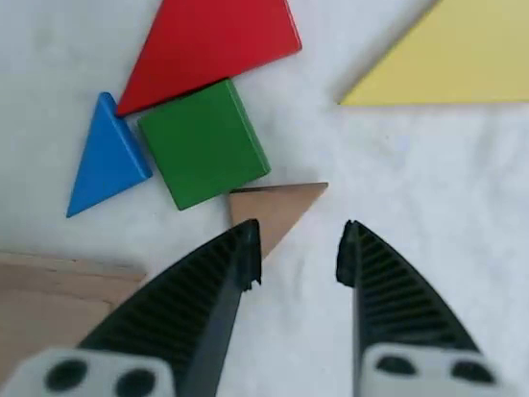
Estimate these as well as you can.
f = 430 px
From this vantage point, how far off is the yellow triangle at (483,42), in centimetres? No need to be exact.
14 centimetres
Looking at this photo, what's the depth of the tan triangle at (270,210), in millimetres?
156 millimetres
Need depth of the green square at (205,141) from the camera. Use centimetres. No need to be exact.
15 centimetres
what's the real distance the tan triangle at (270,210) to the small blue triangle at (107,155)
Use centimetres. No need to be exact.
6 centimetres
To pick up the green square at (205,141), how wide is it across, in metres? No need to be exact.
0.04 metres
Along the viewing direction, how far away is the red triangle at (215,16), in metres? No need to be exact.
0.15 metres
